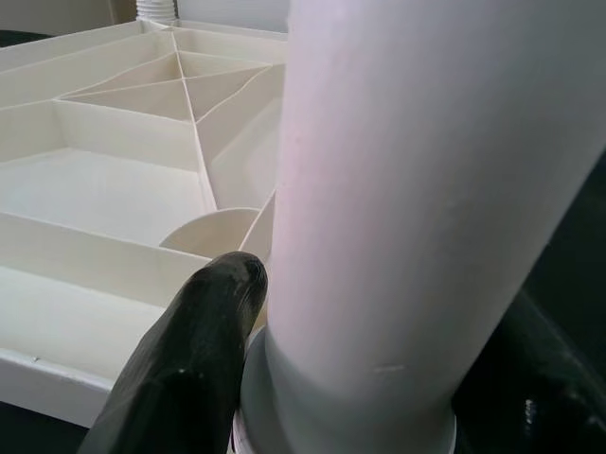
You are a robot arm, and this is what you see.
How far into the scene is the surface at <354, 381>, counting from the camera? 2.2 inches
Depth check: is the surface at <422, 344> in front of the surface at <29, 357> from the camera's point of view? Yes
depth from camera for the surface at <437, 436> 2.6 inches
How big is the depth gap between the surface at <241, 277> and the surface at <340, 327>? 1.0 inches
